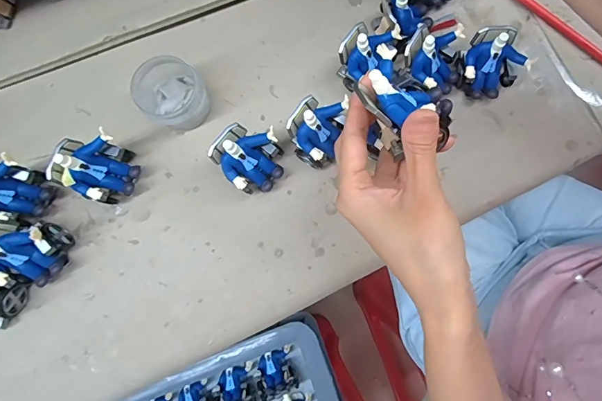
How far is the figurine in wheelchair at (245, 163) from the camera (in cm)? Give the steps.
Opposite edges: (207, 152), (283, 152)
Actual size ≈ 6.1 cm
Apparent size = 283 - 207 = 76 px
Focal length ≈ 410 px
Depth = focal length × actual size / apparent size = 410 × 6.1 / 76 = 32.9 cm
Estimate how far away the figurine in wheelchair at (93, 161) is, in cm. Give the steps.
Opposite edges: (55, 149), (135, 187)
Actual size ≈ 7.1 cm
Apparent size = √((135 - 55)² + (187 - 149)²) = 89 px
Depth = focal length × actual size / apparent size = 410 × 7.1 / 89 = 32.7 cm
